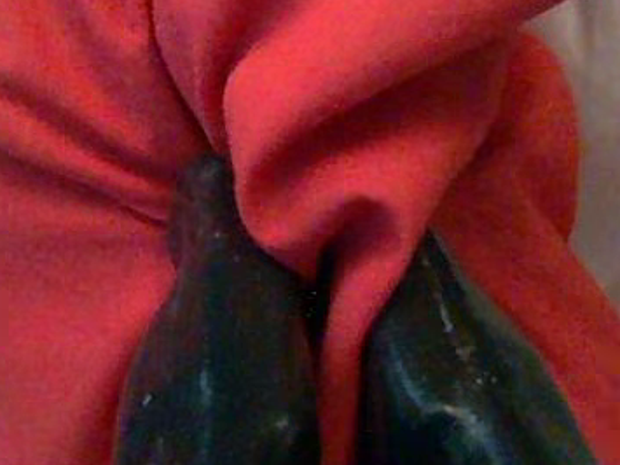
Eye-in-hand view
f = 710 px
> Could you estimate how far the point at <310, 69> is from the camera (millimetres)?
approx. 66 mm
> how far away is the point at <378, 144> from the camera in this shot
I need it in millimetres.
approx. 67 mm
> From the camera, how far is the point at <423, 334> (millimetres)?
approx. 63 mm
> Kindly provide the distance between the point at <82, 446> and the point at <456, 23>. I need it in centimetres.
approx. 6.9 cm
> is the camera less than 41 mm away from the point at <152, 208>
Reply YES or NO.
NO
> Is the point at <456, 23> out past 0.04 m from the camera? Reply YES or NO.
YES
